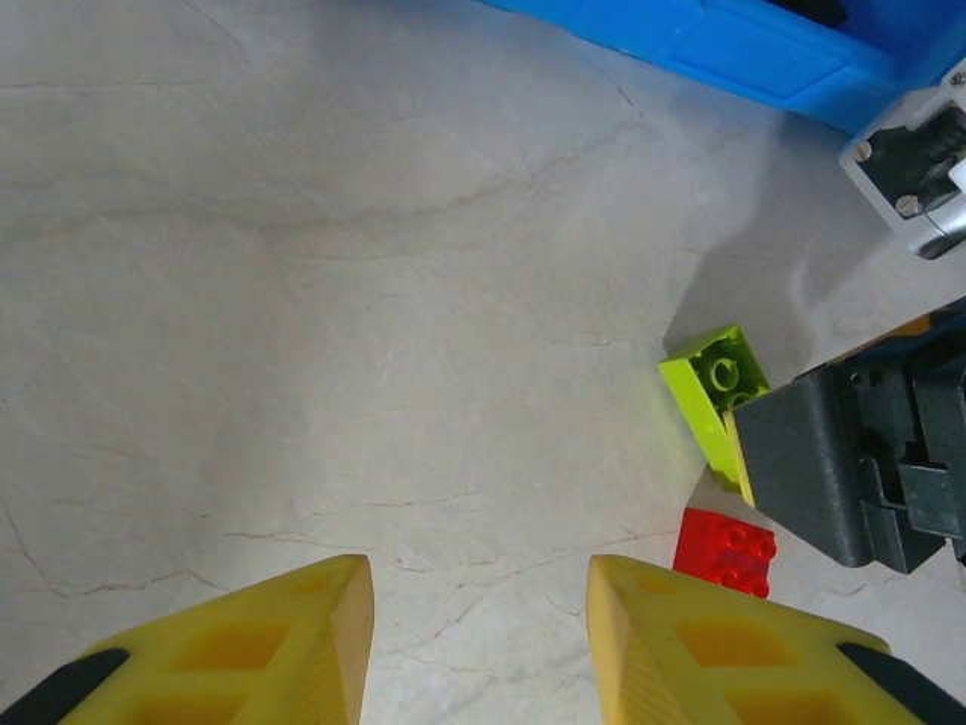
Taking min over x of the image's centre point and the red lego at (722, 550), which would be picked, the centre or the object?

the centre

The blue bin at (752, 49) sits toward which compass direction, east or west, if this photo was taken with the camera level and looking south?

west

If you stood opposite the camera facing the lens, which side is the red lego at (722, 550) on, left or right?

left

